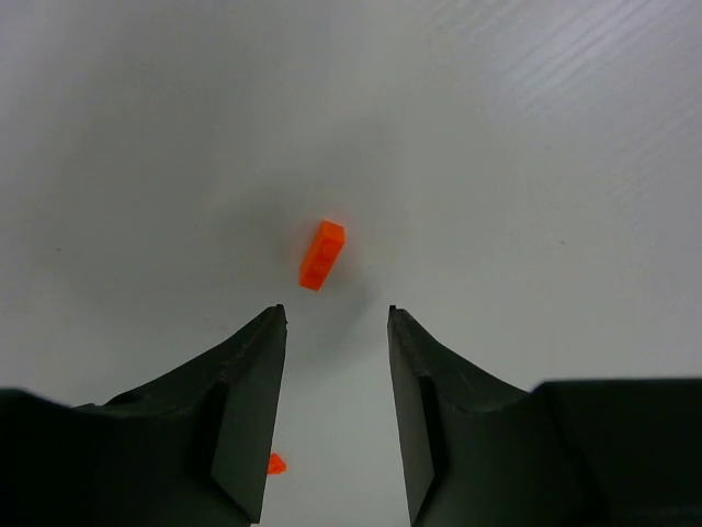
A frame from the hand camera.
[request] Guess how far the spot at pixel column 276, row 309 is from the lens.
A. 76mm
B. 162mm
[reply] B
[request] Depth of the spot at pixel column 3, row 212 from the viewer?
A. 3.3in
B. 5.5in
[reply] B
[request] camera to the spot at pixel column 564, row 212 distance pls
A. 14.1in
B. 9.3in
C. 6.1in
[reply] C
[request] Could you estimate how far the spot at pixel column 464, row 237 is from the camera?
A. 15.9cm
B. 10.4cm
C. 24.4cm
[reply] A
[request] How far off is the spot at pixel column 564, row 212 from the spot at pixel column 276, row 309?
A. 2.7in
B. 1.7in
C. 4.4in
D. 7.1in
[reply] C
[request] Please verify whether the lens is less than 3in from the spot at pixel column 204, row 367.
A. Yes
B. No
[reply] B
